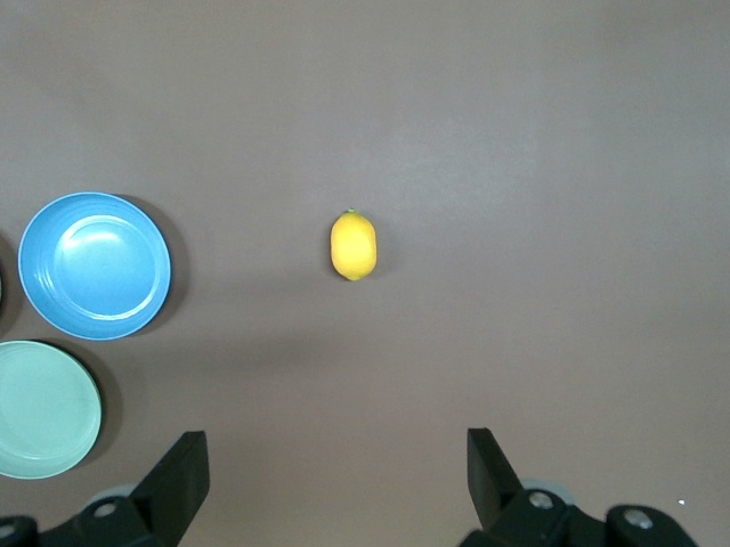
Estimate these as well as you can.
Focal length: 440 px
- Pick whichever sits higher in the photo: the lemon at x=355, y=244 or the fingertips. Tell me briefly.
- In the photo, the lemon at x=355, y=244 appears higher than the fingertips.
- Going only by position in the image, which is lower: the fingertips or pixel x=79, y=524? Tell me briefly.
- Pixel x=79, y=524 is lower in the image.
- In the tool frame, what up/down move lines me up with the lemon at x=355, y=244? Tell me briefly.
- Move 53 mm up.
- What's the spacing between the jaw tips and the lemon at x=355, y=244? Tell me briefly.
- I'd put it at 399 mm.
